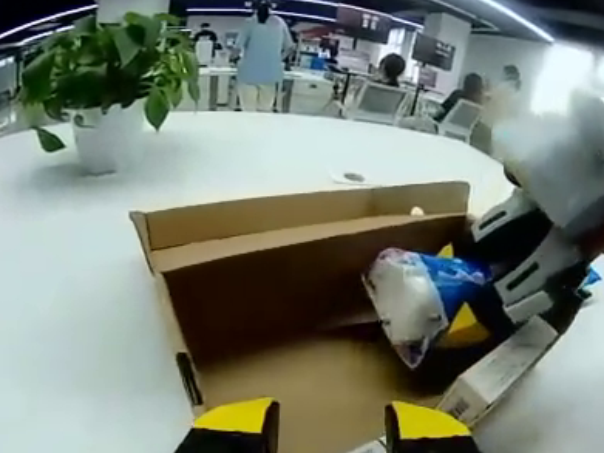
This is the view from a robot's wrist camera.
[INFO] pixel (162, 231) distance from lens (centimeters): 31.6
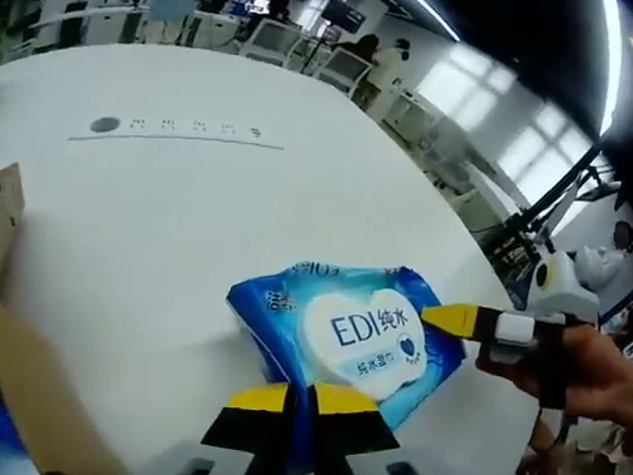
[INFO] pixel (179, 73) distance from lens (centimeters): 40.6
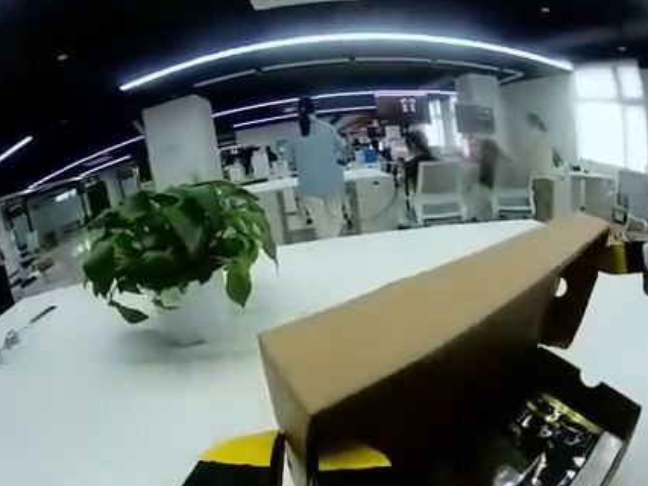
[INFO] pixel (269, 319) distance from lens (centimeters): 60.2
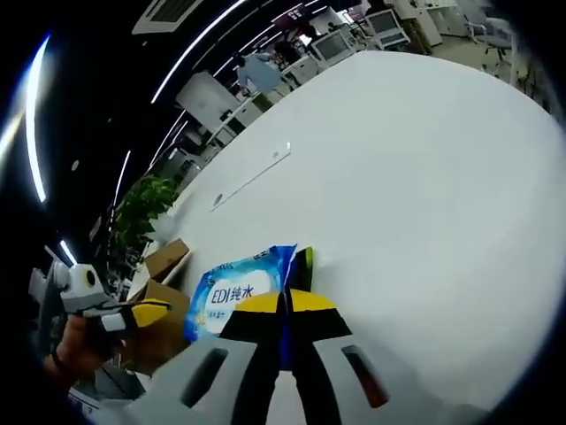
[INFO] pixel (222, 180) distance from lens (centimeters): 60.5
